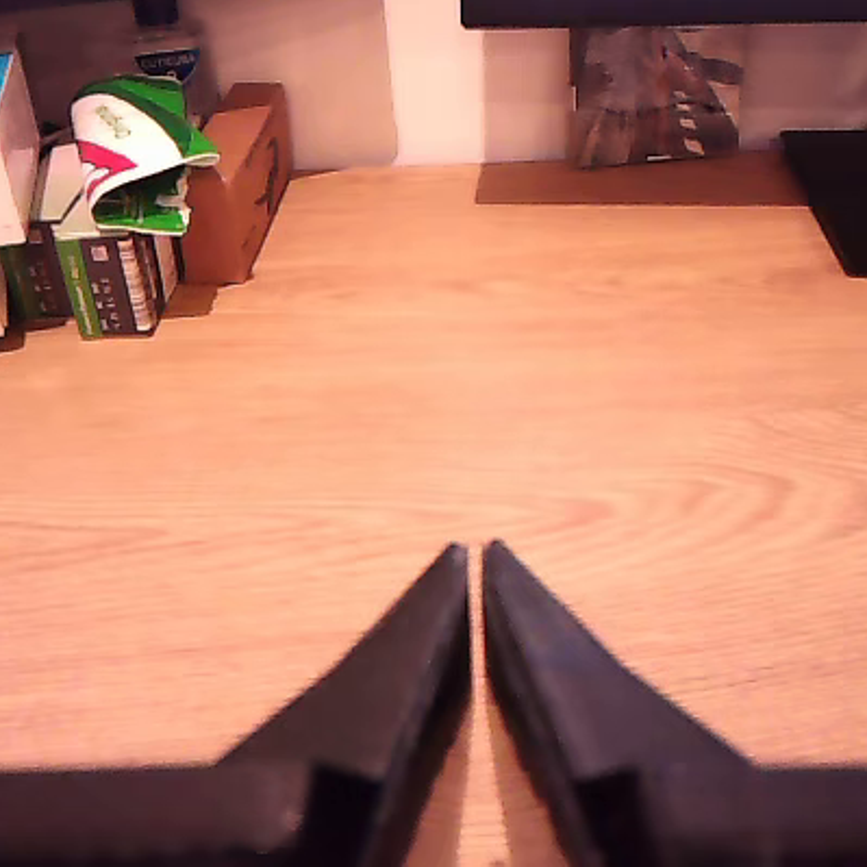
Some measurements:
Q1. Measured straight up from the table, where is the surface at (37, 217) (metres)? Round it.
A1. 0.05

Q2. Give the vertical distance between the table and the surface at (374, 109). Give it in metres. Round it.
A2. 0.03

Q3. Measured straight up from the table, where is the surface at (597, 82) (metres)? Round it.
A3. 0.05

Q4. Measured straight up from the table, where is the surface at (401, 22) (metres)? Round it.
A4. 0.08

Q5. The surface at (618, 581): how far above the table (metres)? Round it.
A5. 0.00

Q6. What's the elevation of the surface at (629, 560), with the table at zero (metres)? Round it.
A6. 0.00

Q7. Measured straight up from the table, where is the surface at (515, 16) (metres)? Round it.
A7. 0.11

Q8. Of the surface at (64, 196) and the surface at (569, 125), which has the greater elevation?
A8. surface at (64, 196)

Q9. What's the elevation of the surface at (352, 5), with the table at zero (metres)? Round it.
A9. 0.09

